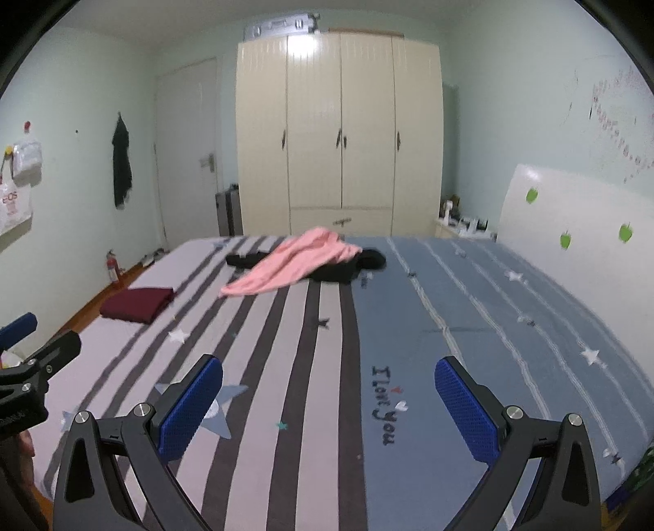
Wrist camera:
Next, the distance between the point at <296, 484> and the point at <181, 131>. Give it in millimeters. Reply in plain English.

The 3D distance between the point at <296, 484> and the point at <181, 131> comes to 3037 mm.

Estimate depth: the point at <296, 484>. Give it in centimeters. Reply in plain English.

The estimated depth of the point at <296, 484> from the camera is 28.7 cm.

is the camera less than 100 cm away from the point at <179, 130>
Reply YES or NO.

NO

